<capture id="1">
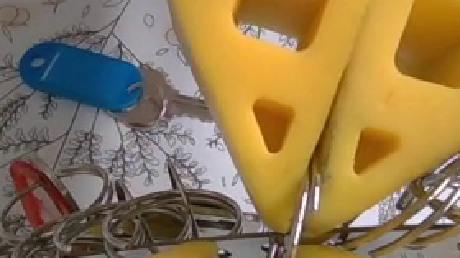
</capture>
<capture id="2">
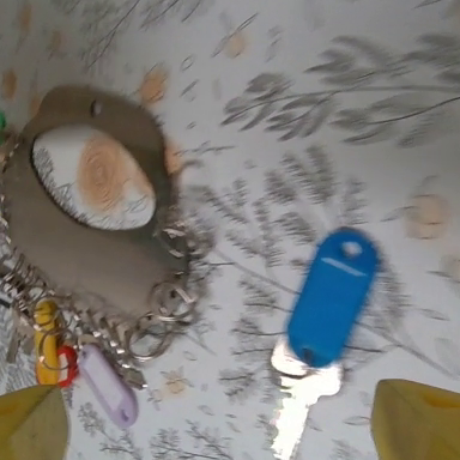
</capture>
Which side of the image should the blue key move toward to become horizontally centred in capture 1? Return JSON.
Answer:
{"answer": "right"}
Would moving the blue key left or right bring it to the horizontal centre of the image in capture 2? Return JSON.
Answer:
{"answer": "left"}
